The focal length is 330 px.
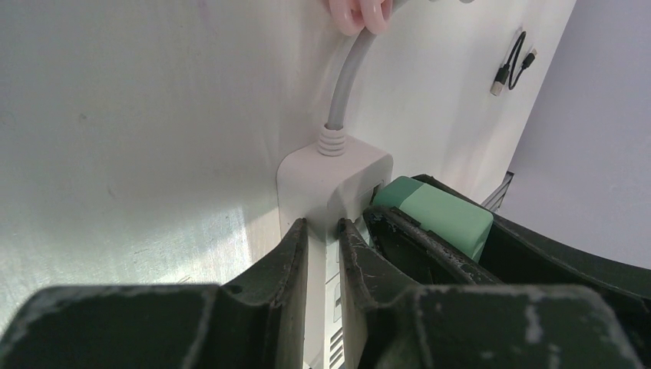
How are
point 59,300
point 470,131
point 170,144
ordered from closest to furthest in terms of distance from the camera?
point 59,300, point 170,144, point 470,131

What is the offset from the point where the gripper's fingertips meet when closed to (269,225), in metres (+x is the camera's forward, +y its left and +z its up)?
(0.008, 0.026, -0.001)

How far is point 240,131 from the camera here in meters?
0.12

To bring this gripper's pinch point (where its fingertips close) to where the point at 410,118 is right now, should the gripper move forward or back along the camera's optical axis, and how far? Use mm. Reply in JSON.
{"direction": "forward", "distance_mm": 74}

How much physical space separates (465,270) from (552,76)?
1.903 ft

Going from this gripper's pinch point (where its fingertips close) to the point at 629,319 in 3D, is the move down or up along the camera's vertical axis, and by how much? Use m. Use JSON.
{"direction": "down", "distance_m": 0.032}

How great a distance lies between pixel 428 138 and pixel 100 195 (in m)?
0.23

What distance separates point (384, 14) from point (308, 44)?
3.3 centimetres

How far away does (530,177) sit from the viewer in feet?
2.07

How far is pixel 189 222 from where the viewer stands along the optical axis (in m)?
0.12

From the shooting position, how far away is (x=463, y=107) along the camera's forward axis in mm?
292

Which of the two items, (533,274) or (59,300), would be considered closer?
(59,300)

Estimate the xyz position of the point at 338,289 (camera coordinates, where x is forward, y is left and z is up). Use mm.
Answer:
(168, -6, -53)

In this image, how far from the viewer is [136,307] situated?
0.107 ft

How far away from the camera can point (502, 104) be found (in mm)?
390

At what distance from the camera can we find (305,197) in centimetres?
13.9

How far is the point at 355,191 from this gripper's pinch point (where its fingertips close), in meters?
0.02

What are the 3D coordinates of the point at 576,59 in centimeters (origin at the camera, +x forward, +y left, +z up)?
(52.1, -39.9, 20.1)

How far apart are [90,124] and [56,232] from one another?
1.26 inches

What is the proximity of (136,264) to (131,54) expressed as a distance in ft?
0.23

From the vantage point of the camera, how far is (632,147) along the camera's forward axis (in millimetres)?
513

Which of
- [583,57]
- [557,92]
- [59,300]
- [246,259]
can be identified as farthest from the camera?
[557,92]

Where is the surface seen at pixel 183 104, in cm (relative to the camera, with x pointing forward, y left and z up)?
(10.3, 4.5, 2.6)

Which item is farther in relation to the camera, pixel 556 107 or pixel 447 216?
pixel 556 107

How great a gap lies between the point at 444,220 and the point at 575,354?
108 millimetres

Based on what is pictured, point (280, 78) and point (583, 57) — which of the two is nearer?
point (280, 78)

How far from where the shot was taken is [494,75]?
12.69 inches
